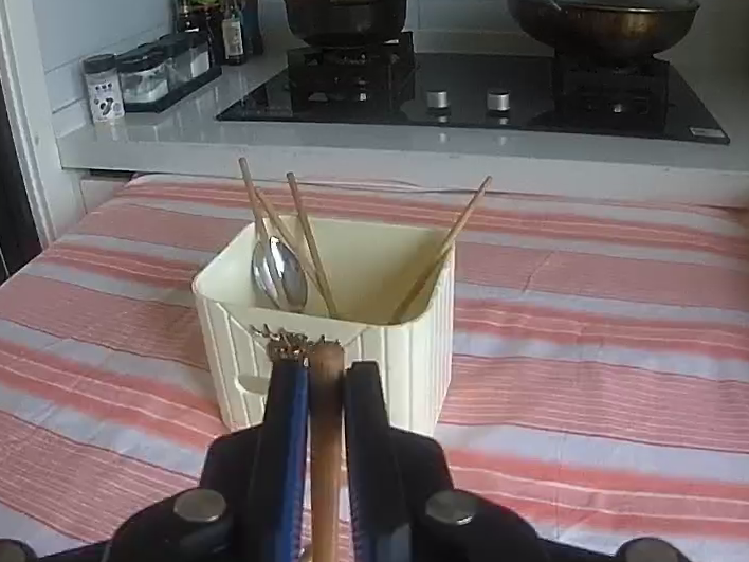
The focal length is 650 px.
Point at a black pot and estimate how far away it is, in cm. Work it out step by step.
Position in the image: (359, 5)
Edges: (284, 2), (407, 2)
Size in pixels = 407 - 284 = 123 px
True size ≈ 20.6 cm
Distance = focal length · true size / size in pixels = 650 · 20.6 / 123 = 108.9 cm
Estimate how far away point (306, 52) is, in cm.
109.8
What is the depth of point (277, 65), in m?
1.29
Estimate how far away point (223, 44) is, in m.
1.33
